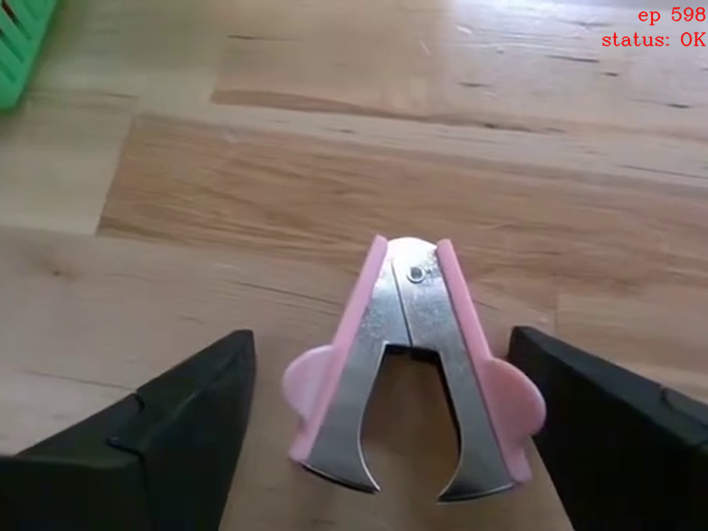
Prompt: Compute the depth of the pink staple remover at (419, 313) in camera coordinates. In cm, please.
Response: Depth: 9.7 cm.

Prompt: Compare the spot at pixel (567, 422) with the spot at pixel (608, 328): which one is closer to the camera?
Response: The spot at pixel (567, 422).

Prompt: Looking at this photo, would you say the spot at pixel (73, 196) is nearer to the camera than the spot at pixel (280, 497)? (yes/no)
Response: no

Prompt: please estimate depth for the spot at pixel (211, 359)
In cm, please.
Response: It's 8.8 cm away.

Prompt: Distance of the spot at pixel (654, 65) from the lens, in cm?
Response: About 12.6 cm from the camera.

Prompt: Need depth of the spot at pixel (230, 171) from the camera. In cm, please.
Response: It's 12.3 cm away.

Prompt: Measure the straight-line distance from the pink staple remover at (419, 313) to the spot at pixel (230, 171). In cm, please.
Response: Around 6.2 cm, point to point.

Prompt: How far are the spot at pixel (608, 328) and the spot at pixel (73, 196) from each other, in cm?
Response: Around 13.5 cm.

